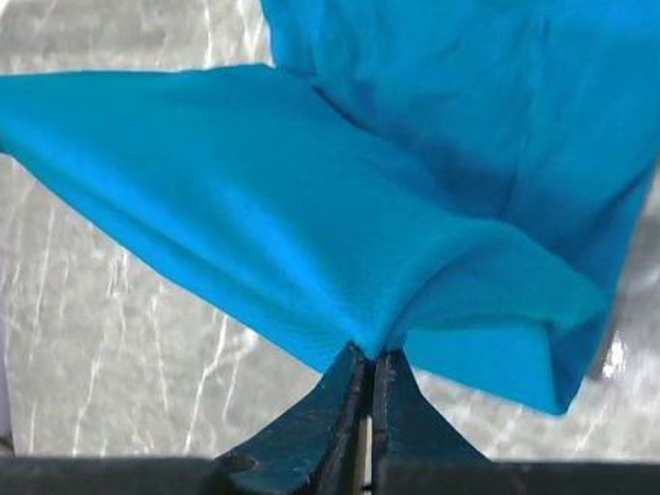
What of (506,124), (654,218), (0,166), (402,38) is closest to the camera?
(654,218)

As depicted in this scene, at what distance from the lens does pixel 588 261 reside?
0.842ft

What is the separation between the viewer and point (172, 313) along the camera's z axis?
0.478 meters

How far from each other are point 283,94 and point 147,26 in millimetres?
211

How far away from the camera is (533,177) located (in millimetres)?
270

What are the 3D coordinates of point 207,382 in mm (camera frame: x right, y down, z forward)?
(-93, 104, 463)

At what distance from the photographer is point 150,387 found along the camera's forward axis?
515mm

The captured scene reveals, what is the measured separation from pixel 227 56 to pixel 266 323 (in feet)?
0.915

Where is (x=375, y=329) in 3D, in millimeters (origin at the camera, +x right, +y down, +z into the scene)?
(10, 18, 131)

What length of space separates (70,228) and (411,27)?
1.256ft

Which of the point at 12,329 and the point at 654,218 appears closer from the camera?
the point at 654,218

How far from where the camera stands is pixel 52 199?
1.874 feet

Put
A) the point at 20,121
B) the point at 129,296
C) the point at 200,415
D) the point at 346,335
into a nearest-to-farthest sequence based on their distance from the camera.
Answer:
the point at 346,335 → the point at 20,121 → the point at 200,415 → the point at 129,296

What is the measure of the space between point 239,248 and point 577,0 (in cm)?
19.4

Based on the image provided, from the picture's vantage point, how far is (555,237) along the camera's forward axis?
0.264 m

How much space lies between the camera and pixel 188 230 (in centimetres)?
16.6

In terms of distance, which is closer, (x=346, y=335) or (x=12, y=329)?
(x=346, y=335)

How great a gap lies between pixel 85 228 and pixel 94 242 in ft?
0.053

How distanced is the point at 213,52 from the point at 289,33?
79 mm

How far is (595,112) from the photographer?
0.252 m

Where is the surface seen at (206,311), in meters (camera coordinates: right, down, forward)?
(-0.091, 0.048, 0.452)

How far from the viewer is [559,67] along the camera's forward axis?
261 mm

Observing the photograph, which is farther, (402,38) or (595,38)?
(402,38)
